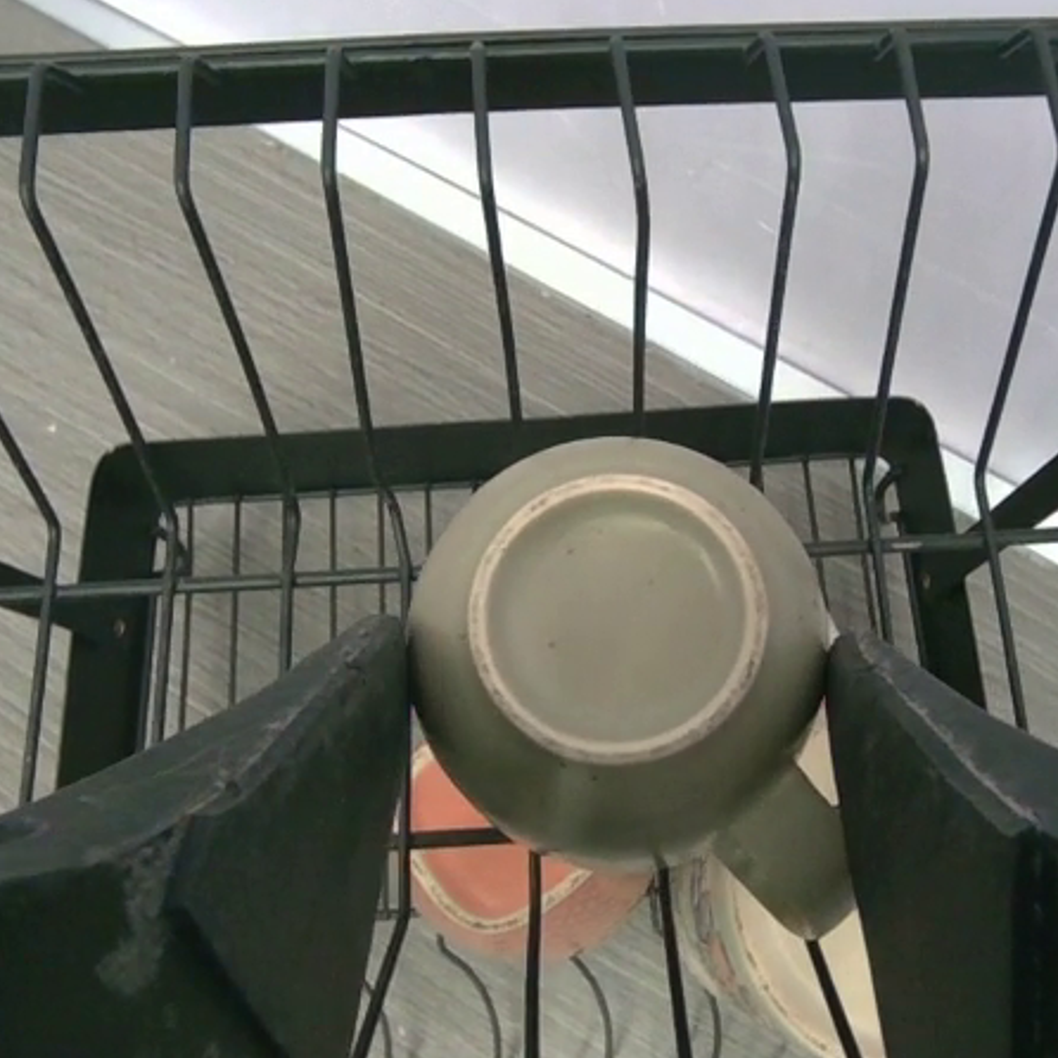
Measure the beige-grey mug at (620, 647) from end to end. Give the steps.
Real span ≈ 5.5 cm
Edge pixels: (604, 438), (638, 866)
Span in pixels = √((638 - 604)² + (866 - 438)²) = 429 px
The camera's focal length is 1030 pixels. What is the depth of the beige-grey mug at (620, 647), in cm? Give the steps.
Distance from the camera = focal length × real span / span in pixels = 1030 × 5.5 / 429 = 13.2 cm
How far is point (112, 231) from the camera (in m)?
0.44
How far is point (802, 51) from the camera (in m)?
0.16
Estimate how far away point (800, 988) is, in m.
0.20
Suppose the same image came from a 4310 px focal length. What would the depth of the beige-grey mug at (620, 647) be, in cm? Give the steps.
Distance from the camera = focal length × real span / span in pixels = 4310 × 5.5 / 429 = 55.3 cm
